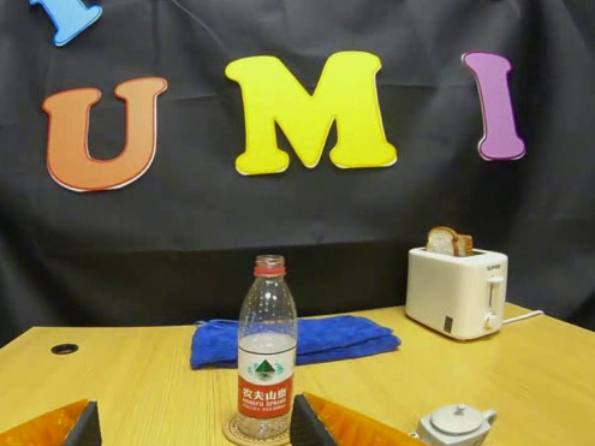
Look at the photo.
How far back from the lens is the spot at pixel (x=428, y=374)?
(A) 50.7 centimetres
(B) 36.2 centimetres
(A) 50.7 centimetres
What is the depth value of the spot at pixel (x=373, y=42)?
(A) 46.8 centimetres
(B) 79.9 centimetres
(B) 79.9 centimetres
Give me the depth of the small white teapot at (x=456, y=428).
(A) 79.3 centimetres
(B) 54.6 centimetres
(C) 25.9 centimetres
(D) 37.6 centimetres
(C) 25.9 centimetres
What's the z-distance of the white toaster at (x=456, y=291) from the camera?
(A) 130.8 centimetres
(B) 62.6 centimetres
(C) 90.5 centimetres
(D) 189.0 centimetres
(B) 62.6 centimetres
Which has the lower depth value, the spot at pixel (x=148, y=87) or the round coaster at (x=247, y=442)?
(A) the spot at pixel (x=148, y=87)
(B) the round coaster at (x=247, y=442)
(B) the round coaster at (x=247, y=442)
